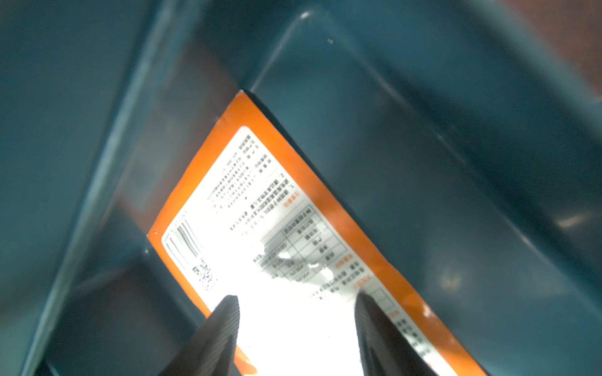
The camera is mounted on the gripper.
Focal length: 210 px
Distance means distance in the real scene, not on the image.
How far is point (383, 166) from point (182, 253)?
0.122 metres
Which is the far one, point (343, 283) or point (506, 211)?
point (343, 283)
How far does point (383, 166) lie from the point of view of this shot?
0.088 metres
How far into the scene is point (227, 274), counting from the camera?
0.118 metres
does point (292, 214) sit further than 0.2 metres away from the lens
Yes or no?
no
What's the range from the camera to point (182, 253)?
0.128 metres
